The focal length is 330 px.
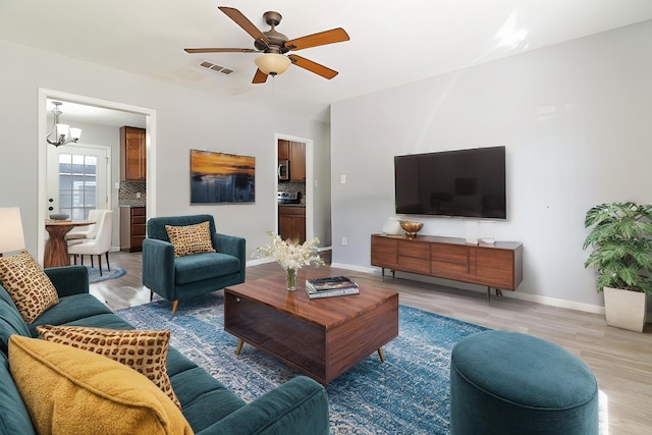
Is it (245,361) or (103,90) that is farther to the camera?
(103,90)

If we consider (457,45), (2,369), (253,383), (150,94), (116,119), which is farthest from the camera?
(116,119)

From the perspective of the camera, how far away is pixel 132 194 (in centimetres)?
684

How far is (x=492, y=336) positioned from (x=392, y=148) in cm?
332

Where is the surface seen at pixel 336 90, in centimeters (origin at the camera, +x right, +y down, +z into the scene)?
(15, -178, 457)

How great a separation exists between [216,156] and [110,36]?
1.94 m

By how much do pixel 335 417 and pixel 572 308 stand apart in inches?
112

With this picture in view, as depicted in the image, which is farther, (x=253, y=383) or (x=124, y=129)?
(x=124, y=129)

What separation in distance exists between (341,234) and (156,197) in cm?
265

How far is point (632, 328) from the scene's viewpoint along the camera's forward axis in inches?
106

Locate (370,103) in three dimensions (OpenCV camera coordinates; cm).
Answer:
(64, -164, 470)

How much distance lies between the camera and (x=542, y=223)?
337 cm

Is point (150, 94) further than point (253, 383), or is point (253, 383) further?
point (150, 94)

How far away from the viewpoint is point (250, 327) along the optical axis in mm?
2195

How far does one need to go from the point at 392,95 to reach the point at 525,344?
373 cm

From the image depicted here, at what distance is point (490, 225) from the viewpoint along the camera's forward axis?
369 centimetres

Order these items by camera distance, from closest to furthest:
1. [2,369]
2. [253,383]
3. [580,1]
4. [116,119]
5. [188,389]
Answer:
[2,369]
[188,389]
[253,383]
[580,1]
[116,119]

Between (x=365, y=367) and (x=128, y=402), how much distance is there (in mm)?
1788

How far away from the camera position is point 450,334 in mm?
2602

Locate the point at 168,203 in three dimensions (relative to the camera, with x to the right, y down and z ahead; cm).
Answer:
(-207, -19, 431)

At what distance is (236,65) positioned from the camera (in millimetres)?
3705

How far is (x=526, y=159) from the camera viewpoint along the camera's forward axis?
344 centimetres

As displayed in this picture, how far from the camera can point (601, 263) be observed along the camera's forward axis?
9.30 feet
